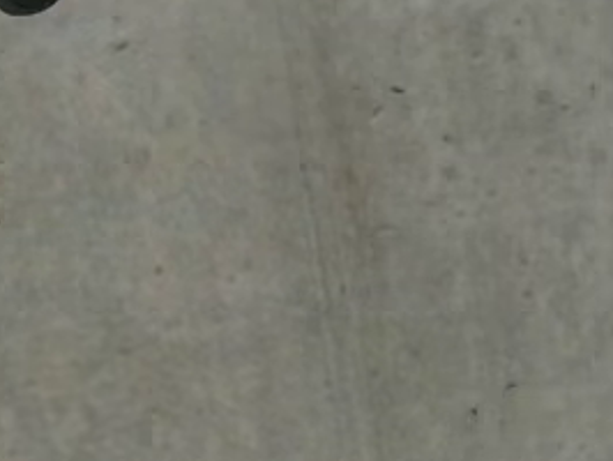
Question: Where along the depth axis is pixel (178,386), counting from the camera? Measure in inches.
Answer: 27.4

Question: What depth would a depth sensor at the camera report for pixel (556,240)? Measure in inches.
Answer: 30.2

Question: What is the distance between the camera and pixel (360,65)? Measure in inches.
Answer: 28.7

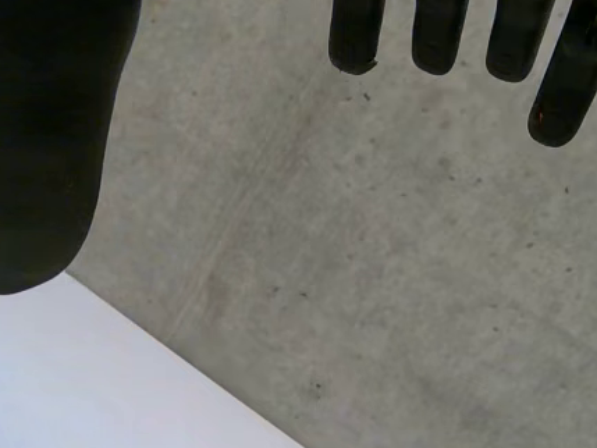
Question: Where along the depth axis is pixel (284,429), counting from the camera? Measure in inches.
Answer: 28.5

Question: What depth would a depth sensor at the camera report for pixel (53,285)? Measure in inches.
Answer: 30.6

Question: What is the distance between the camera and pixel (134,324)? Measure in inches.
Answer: 31.0

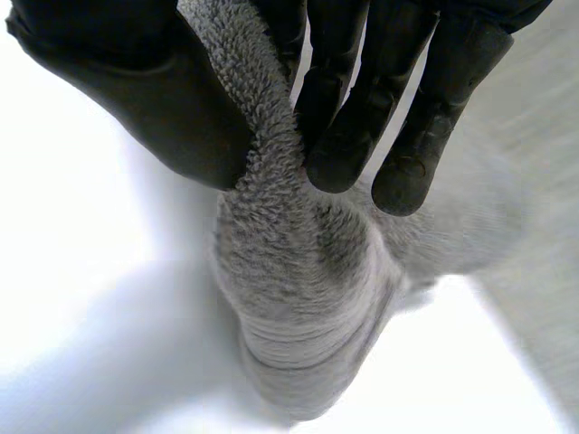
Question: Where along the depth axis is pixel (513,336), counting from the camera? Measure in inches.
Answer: 22.1

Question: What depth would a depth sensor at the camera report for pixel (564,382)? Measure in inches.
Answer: 20.6

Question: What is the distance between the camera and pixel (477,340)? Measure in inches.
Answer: 19.9

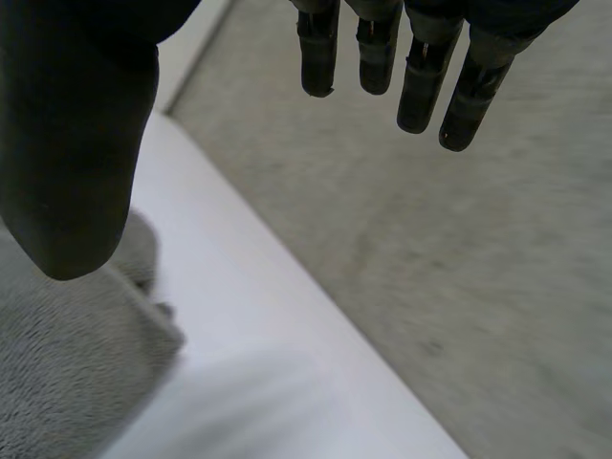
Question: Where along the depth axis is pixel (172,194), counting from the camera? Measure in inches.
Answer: 23.8

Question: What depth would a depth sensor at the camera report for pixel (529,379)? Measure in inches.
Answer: 19.1

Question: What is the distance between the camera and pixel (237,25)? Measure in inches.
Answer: 32.4

